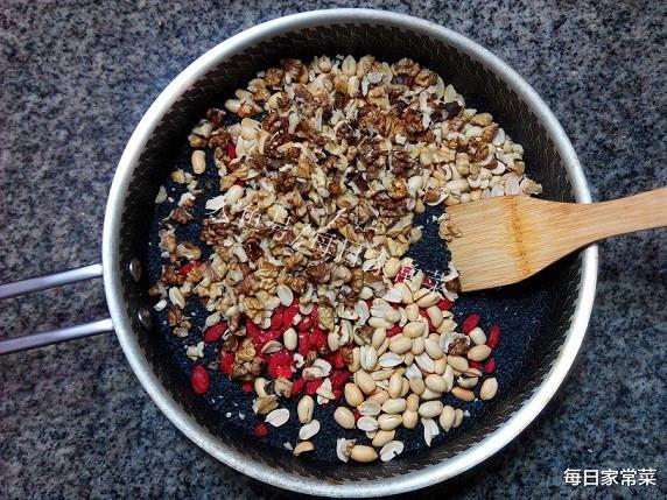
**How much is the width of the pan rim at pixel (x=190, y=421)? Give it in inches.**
About 11.8 inches, judging by the image.

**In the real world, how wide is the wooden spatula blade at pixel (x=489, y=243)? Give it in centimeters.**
I'd estimate 5.5 centimeters.

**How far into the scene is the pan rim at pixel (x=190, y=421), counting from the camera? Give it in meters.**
I'd say 0.695 meters.

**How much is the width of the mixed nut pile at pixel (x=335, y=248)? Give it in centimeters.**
About 24.7 centimeters.

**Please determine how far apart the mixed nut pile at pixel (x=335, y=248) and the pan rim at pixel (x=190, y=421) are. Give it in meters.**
Roughly 0.141 meters in a straight line.

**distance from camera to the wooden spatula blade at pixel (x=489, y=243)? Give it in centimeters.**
Roughly 72.1 centimeters.

